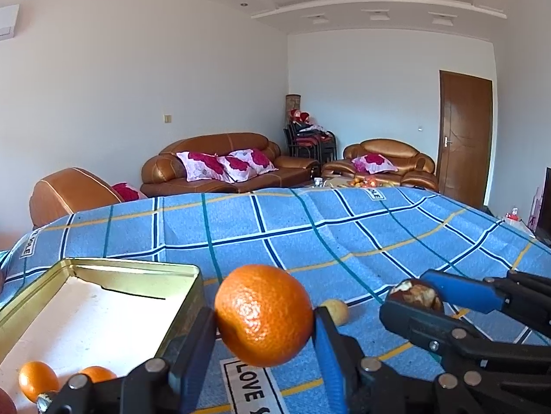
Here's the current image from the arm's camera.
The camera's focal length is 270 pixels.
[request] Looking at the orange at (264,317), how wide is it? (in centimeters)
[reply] Somewhere near 4.0 cm.
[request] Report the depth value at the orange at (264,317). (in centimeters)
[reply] That's 10.1 cm.
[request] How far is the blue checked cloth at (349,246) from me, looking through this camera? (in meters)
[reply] Around 0.371 m.
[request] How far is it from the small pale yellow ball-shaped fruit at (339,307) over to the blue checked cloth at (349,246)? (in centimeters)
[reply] It comes to 15.8 cm.
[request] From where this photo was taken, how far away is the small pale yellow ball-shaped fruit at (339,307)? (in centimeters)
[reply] It's roughly 23.3 cm from the lens.
